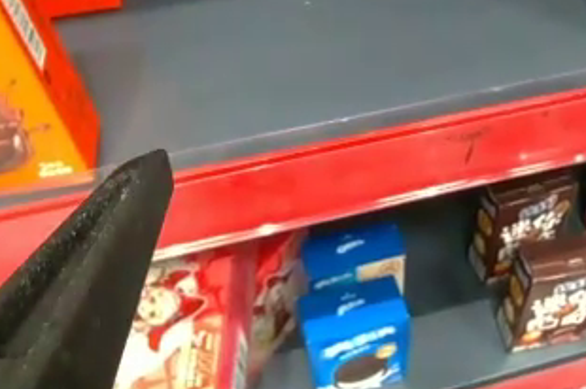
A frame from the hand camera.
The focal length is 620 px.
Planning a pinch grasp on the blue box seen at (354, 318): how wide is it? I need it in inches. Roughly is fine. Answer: 4
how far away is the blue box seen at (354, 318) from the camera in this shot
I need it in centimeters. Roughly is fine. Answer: 56
